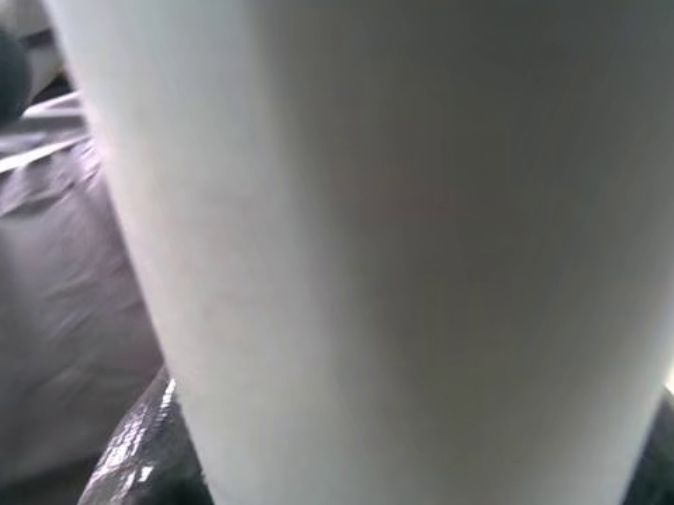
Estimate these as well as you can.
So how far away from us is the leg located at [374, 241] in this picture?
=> 4.8 cm
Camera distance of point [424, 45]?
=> 4.2 cm
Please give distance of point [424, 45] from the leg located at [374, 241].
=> 1.6 cm
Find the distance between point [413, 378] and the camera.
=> 5.4 cm
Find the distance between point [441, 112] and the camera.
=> 4.3 cm
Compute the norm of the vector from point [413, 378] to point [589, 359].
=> 1.7 cm
